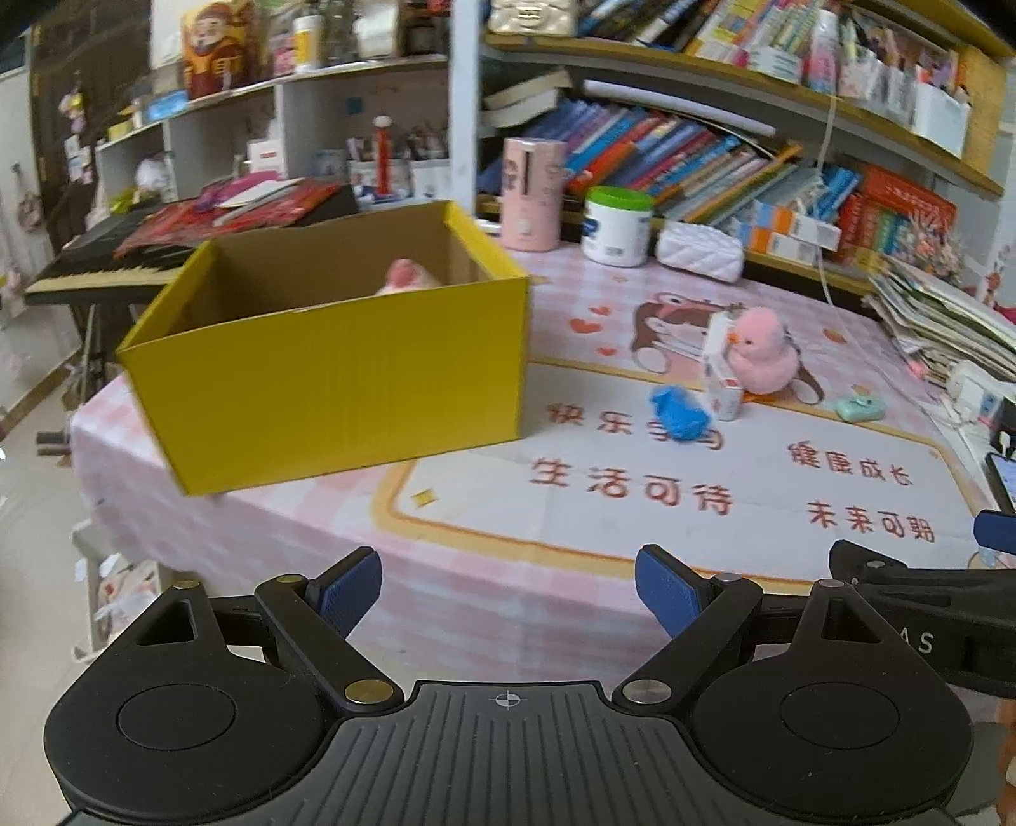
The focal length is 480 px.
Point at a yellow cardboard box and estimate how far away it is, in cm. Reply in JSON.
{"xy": [331, 375], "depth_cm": 25.2}
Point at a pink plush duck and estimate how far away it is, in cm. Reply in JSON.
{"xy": [762, 355], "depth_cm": 35.0}
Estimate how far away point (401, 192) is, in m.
0.871
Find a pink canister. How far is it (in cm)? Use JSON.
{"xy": [531, 193], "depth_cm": 59.0}
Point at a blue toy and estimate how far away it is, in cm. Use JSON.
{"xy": [678, 413], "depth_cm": 33.5}
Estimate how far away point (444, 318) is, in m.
0.252
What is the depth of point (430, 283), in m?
0.352
